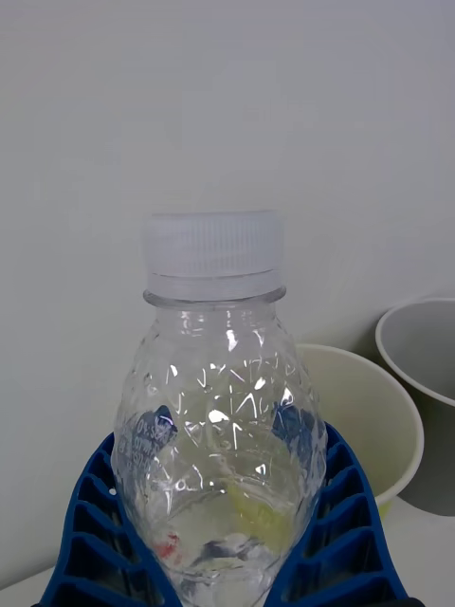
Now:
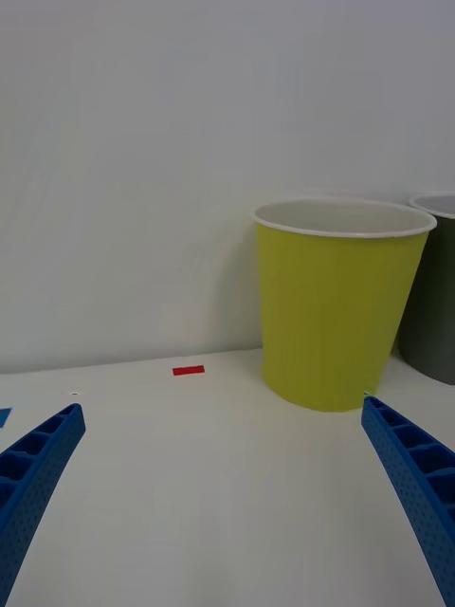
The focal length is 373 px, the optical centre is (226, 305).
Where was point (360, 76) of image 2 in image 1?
[311, 216]
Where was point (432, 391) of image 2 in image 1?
[415, 524]
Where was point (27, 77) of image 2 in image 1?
out of view
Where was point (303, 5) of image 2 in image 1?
[235, 158]
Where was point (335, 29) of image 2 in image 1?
[277, 176]
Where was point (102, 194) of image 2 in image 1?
[15, 413]
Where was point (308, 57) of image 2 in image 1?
[248, 212]
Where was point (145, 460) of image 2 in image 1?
out of view
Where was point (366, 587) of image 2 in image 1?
out of view
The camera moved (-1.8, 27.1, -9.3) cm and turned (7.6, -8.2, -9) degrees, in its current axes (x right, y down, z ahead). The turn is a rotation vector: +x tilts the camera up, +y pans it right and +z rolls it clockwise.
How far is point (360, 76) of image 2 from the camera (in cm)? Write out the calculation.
Match in image 1: (311, 216)
Lens distortion: small
Without the rotation = (311, 216) rotated by (-7.6, 8.2, 9) degrees = (376, 283)
Parallax in y = 283 - 76 = 207 px
Pixels from centre = 283 - 305 = -22 px
Depth = (focal length * move down - pixels from centre * move ahead) / parallax = (373 * 27.1 - (-22) * (-9.3)) / 207 = (10108.3 - 204.6) / 207 = 9903.7 / 207 = 47.8 cm
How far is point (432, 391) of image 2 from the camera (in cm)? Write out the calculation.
Match in image 1: (415, 524)
Lens distortion: small
Without the rotation = (415, 524) rotated by (-7.6, 8.2, 9) degrees = (463, 659)
Parallax in y = 659 - 391 = 268 px
Pixels from centre = 659 - 305 = 354 px
Depth = (focal length * move down - pixels from centre * move ahead) / parallax = (373 * 27.1 - 354 * (-9.3)) / 268 = (10108.3 - (-3292.2)) / 268 = 13400.5 / 268 = 50.0 cm
